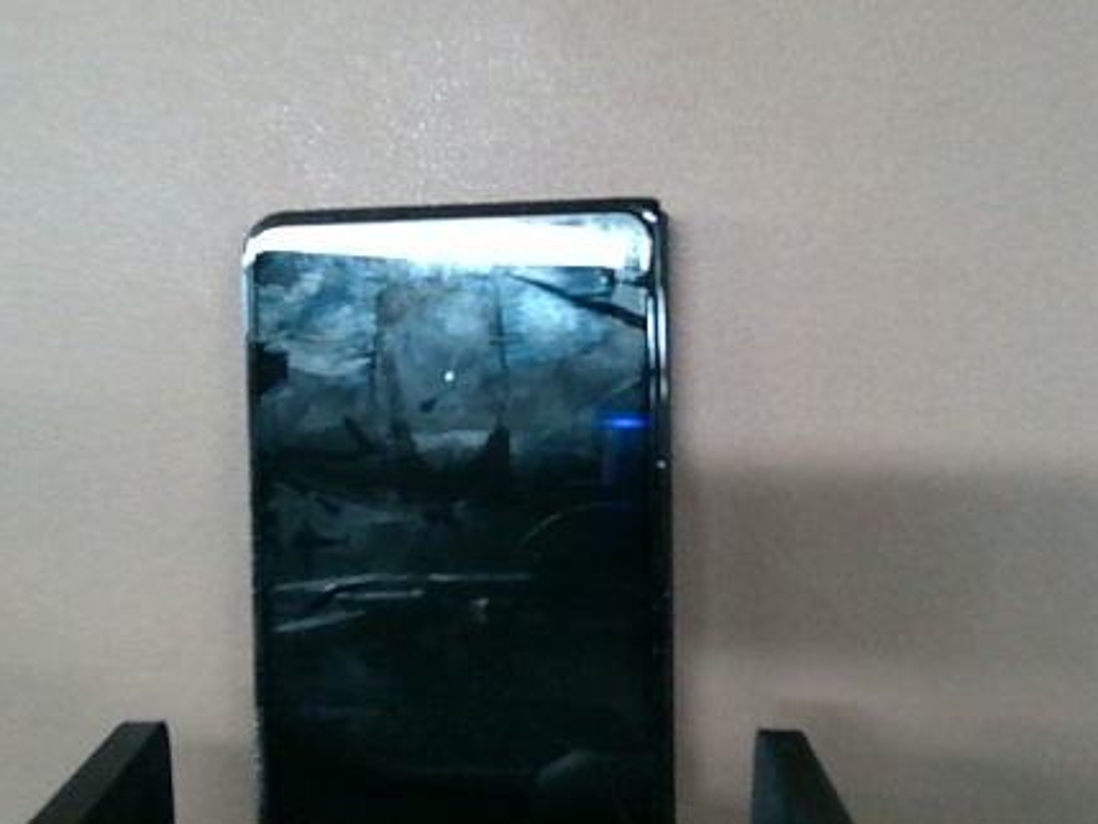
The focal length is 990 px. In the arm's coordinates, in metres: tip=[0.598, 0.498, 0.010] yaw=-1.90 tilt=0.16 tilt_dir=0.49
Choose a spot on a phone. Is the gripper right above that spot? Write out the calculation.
Phone: at (461, 594)
Going straight down, the gripper lands at: (476, 740)
Offset right in the image ~ -0.002 m
Offset up in the image ~ 0.026 m
Image right, in the arm's axes = (cos(yaw), sin(yaw)) = (cos(-1.90), sin(-1.90)) = (-0.323, -0.946)
Image up, in the arm's axes = (-sin(yaw), cos(yaw)) = (0.946, -0.323)
Move = offset right * image right + offset up * image up = -0.002 * (-0.323, -0.946) + 0.026 * (0.946, -0.323) = (0.025, -0.007) m
New position = tip + move = (0.598, 0.498) + (0.025, -0.007) = (0.623, 0.491) m
Distance to move = sqrt(0.025**2 + (-0.007)**2) = 0.026 m
Lined up (within 0.02 m)? 0.026 >= 0.02, so no
